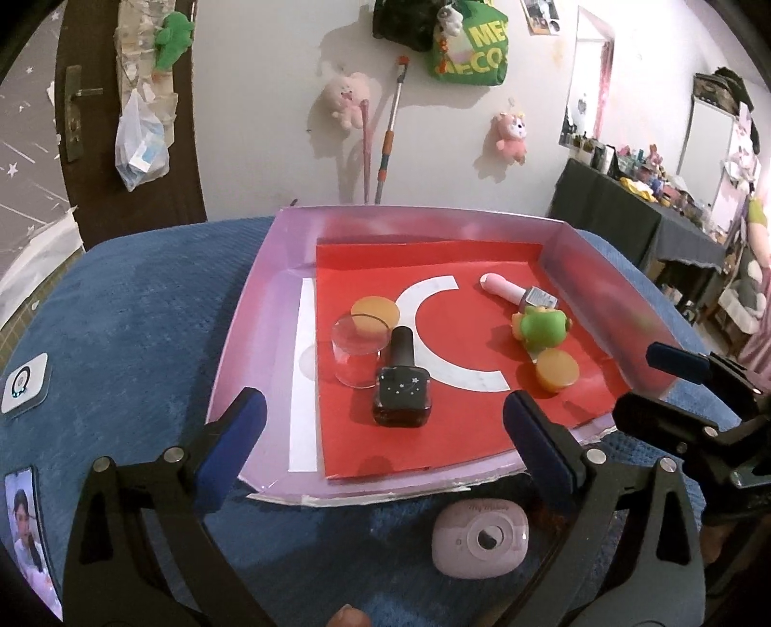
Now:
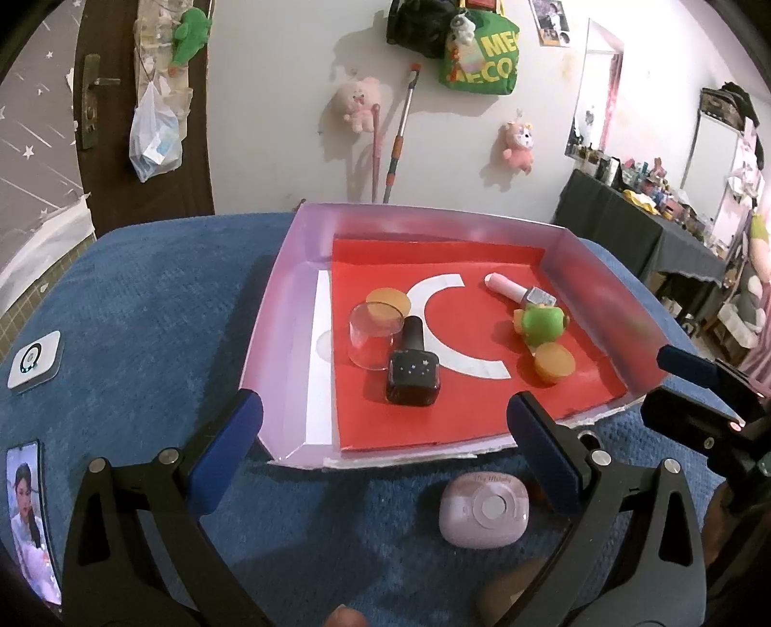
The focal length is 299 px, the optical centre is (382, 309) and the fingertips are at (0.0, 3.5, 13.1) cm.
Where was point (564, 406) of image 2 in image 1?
[567, 418]
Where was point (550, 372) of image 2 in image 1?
[552, 381]
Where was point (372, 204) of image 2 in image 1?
[358, 204]
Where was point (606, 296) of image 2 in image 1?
[608, 292]
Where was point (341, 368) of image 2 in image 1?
[326, 387]
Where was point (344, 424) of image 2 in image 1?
[329, 449]
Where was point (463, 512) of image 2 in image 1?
[457, 544]
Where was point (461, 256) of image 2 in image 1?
[455, 256]
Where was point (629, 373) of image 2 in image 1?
[636, 375]
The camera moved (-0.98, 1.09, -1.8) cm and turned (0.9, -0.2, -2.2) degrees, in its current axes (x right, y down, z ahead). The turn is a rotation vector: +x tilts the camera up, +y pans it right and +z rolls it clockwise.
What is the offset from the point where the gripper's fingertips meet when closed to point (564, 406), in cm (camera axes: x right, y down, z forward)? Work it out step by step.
In image 1: (567, 418)
Lens distortion: too large to triangulate
Depth ≈ 19.3 cm
Right of the camera ≈ 14.3 cm
Down from the camera ≈ 7.7 cm
From the fingertips = (right, down, depth) − fingertips = (14.3, 7.7, 19.3) − (0.0, 3.5, 13.1) = (14.3, 4.2, 6.2) cm
Between the fingers? no
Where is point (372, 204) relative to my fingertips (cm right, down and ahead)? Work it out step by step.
In image 1: (358, 204)
Lens distortion: small
Without the rotation = (358, 204) rotated by (-0.9, 0.2, 2.2) degrees = (363, 208)
Parallax in x = 363 − 372 = -9 px, too small to triangulate
Depth ≈ 27.8 cm
Right of the camera ≈ -1.0 cm
Down from the camera ≈ -10.2 cm
From the fingertips = (right, down, depth) − fingertips = (-1.0, -10.2, 27.8) − (0.0, 3.5, 13.1) = (-1.0, -13.7, 14.7) cm
Between the fingers? no
